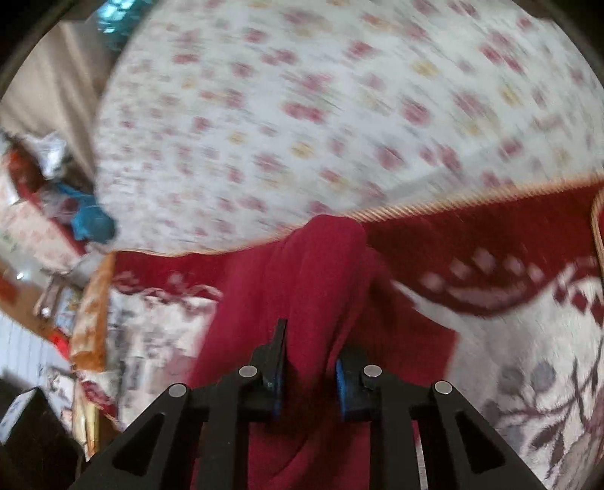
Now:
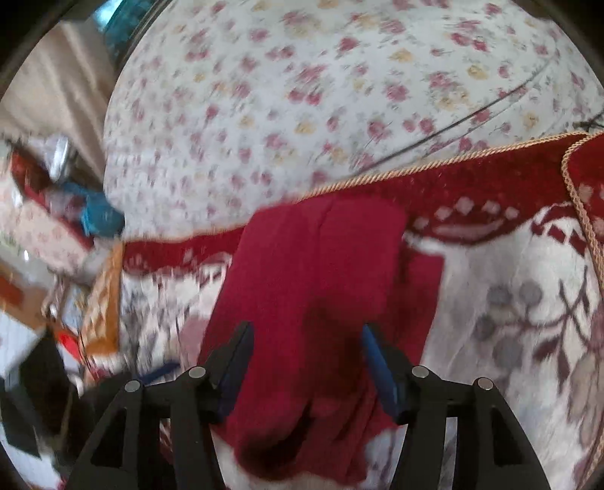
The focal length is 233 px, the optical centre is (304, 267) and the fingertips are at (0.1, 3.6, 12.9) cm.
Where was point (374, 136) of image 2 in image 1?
[385, 164]
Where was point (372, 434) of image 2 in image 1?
out of view
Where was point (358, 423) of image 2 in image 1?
out of view
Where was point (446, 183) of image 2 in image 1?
[465, 229]
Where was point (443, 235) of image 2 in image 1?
[459, 300]
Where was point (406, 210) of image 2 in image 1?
[417, 260]
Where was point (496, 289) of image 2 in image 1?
[509, 371]
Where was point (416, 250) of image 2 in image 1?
[427, 315]
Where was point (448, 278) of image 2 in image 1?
[458, 356]
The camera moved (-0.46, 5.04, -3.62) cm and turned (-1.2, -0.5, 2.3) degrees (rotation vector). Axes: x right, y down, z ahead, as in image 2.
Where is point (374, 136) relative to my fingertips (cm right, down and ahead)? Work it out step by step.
Match in image 1: (385, 164)
Lens distortion: too large to triangulate
Depth ≈ 25.8 cm
Right of the camera ≈ 9.1 cm
Down from the camera ≈ -17.1 cm
Offset = (right, down, depth) − fingertips = (9.1, -17.1, 25.8) − (0.1, 3.6, 12.9) = (9.0, -20.7, 12.9) cm
Is that point where the fingertips would close? no
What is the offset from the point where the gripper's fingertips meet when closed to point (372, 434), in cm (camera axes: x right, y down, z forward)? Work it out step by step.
Match in image 1: out of view, so can't triangulate
Depth ≈ 14.0 cm
Right of the camera ≈ 5.2 cm
Down from the camera ≈ 12.9 cm
Offset = (right, down, depth) − fingertips = (5.2, 12.9, 14.0) − (0.1, 3.6, 12.9) = (5.1, 9.3, 1.1) cm
Is that point where the fingertips would close? no
